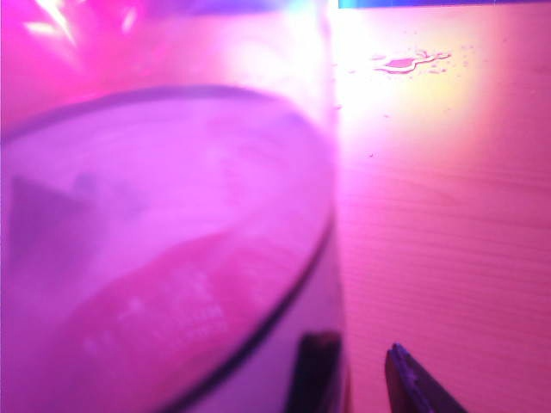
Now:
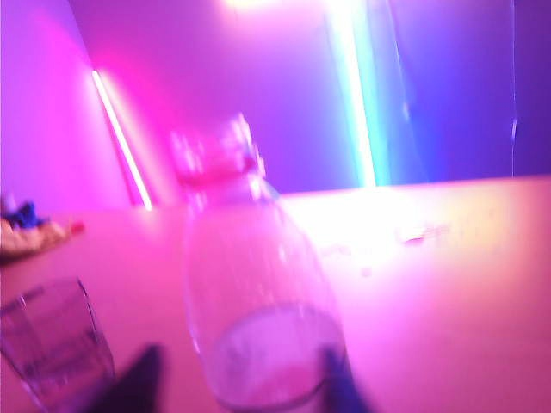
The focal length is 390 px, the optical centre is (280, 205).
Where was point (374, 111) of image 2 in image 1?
out of view
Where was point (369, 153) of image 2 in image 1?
out of view
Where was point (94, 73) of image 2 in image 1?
out of view
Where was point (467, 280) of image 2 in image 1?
[475, 123]
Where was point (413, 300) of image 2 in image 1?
[400, 149]
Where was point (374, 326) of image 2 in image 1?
[343, 183]
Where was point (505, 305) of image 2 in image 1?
[531, 156]
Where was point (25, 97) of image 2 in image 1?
out of view
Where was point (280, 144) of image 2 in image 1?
out of view
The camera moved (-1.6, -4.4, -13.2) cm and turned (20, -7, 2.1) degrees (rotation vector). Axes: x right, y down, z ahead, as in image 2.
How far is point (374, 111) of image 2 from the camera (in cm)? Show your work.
In image 1: out of view, so can't triangulate
Estimated depth ≈ 174.9 cm
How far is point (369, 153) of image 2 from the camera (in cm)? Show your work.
In image 1: out of view, so can't triangulate
Estimated depth ≈ 183.5 cm
